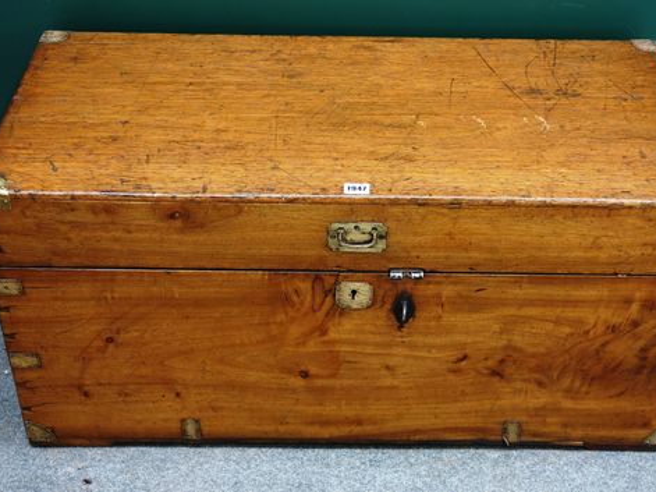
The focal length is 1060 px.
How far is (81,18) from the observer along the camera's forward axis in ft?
6.27

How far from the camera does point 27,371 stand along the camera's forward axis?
5.48 ft

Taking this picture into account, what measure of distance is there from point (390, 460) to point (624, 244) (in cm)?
54

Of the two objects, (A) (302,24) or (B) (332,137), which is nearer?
(B) (332,137)

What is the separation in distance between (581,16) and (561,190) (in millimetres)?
549

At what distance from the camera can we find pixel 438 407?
1.71 meters

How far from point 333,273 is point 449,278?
0.17 m

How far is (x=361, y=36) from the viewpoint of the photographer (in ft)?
6.12

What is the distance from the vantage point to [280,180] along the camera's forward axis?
4.90 ft

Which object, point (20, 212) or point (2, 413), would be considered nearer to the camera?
point (20, 212)

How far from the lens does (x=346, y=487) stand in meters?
1.71

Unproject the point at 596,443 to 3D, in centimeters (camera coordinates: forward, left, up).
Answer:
(175, -45, -33)

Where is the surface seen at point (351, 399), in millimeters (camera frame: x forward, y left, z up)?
(1701, -38, -246)

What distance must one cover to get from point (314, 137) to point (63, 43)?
1.69ft

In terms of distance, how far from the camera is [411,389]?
5.53ft

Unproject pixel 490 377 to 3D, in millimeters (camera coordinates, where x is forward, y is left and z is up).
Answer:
(1662, -256, -206)

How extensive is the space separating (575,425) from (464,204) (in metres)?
0.49

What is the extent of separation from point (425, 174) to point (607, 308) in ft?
1.14

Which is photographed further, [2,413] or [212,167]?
[2,413]

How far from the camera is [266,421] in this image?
1.73 meters

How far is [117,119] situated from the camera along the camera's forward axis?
5.30 ft
